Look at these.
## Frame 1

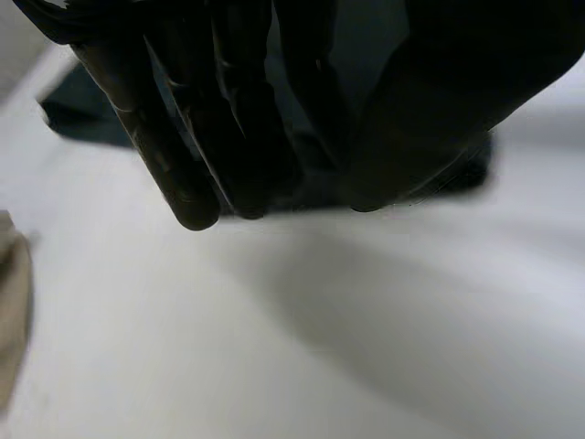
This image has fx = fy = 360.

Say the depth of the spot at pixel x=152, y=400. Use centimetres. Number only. 22.9
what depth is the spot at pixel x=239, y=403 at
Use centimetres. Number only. 20.8
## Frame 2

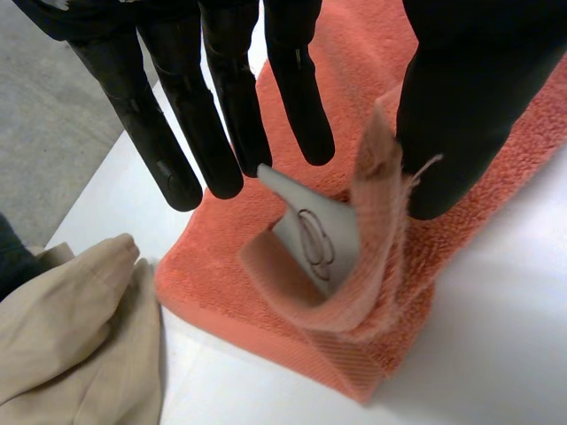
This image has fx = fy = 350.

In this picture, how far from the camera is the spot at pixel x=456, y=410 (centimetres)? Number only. 14.4
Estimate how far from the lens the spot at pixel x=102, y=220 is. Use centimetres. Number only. 48.7
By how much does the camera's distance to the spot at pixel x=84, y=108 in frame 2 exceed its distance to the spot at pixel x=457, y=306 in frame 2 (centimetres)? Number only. 48.5
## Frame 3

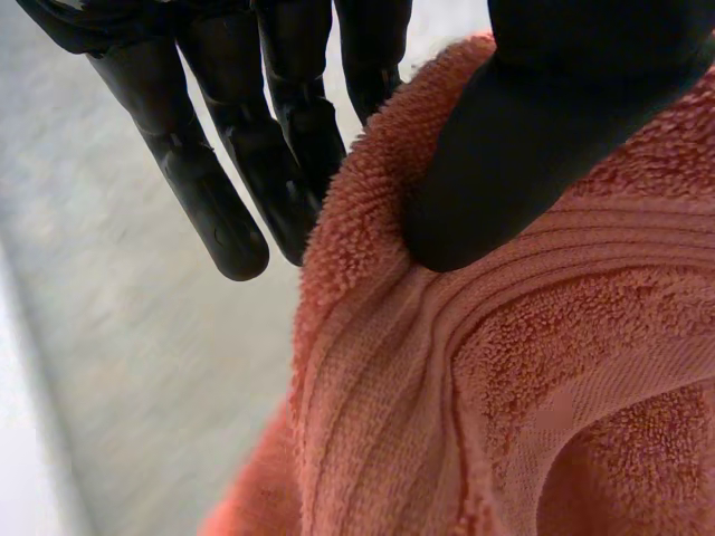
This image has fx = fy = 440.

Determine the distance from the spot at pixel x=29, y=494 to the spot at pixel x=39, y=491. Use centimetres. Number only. 1.0
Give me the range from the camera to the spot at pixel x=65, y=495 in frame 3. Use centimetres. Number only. 51.7
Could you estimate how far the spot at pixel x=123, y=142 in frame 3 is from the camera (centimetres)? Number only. 69.8
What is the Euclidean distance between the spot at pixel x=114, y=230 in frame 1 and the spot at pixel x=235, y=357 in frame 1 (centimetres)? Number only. 17.9
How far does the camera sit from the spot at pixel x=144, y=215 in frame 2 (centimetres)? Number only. 40.3
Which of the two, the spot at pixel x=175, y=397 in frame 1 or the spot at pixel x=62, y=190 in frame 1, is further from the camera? spot at pixel x=62, y=190 in frame 1
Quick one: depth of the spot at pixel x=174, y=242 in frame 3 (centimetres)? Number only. 63.5
